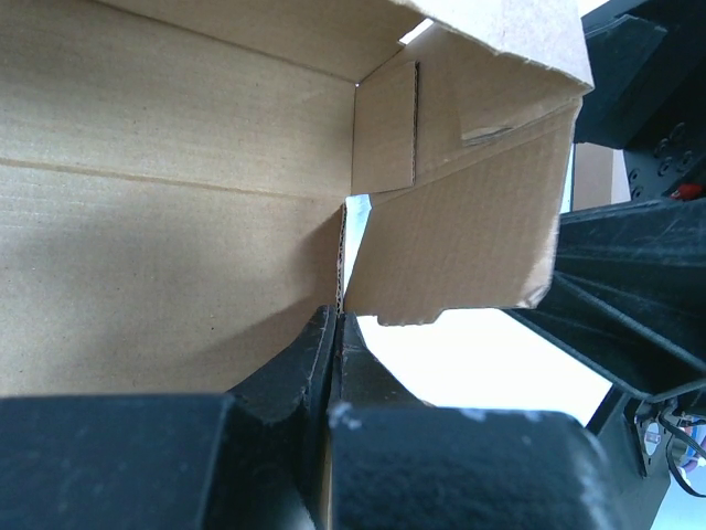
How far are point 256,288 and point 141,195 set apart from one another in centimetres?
5.0

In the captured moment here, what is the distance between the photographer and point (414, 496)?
0.029 metres

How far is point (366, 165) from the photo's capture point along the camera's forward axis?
0.572 feet

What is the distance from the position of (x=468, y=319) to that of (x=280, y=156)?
13.0 centimetres

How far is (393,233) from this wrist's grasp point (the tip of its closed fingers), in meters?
0.037

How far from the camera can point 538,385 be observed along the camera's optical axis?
0.895ft

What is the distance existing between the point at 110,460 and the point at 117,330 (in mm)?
123

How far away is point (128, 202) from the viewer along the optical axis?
0.141 m

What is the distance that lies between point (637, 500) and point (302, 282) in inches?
14.93

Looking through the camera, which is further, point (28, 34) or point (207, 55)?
point (207, 55)

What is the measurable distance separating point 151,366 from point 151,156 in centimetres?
7.0

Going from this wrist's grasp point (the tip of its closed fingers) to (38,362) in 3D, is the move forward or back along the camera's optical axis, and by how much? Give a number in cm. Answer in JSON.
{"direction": "back", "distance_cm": 2.1}

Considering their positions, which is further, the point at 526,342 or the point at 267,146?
the point at 526,342

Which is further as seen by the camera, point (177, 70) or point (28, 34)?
point (177, 70)

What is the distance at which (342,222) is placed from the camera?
18.2 centimetres

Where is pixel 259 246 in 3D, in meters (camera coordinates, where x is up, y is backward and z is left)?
(0.009, -0.163, 0.034)

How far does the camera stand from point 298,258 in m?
0.172

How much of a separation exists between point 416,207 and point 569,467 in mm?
123

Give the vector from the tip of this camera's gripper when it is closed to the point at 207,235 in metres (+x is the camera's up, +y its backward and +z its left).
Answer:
(0.029, -0.004, 0.045)

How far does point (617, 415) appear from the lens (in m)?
0.345

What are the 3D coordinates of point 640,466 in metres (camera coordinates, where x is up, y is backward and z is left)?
(-0.167, -0.366, -0.247)

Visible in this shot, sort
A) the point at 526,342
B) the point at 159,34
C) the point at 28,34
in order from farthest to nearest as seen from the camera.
the point at 526,342 > the point at 159,34 > the point at 28,34

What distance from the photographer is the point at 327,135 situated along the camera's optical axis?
0.177 meters

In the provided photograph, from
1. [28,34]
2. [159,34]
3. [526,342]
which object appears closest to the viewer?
[28,34]

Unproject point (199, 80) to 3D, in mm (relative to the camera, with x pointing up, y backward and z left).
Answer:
(67, -152, 53)

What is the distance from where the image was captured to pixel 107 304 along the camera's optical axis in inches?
5.42

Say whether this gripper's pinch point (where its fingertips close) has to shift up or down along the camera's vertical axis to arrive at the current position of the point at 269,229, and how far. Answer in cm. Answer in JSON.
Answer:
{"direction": "up", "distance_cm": 3.3}
